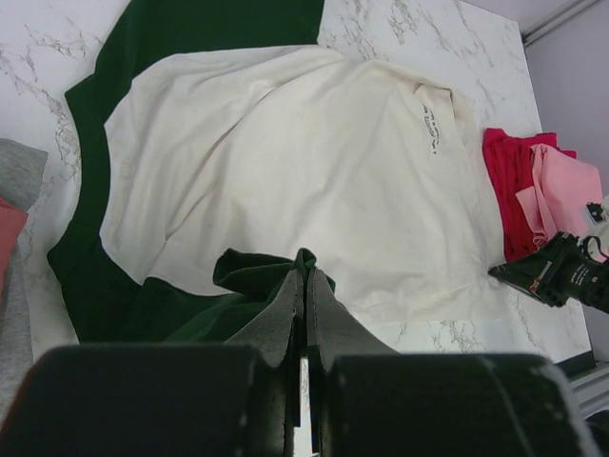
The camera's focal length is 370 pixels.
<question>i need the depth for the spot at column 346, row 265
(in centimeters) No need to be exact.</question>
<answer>Roughly 48 centimeters.</answer>
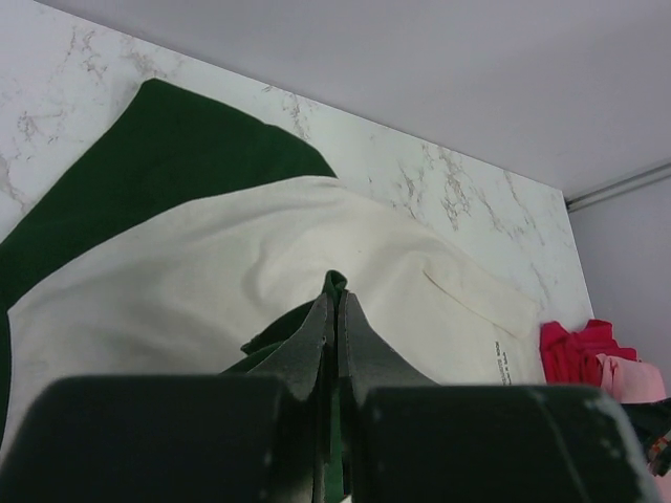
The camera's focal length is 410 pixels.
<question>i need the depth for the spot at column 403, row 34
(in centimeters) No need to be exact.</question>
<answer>Roughly 41 centimeters.</answer>
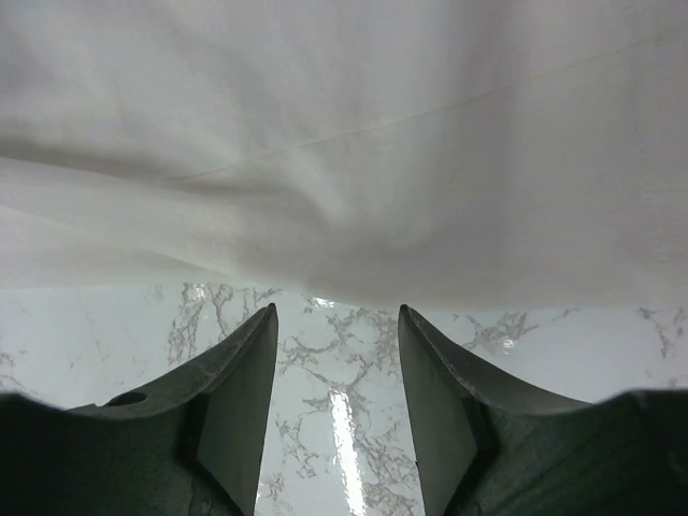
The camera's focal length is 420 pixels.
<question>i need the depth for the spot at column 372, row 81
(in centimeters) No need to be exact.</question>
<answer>Roughly 16 centimeters.</answer>
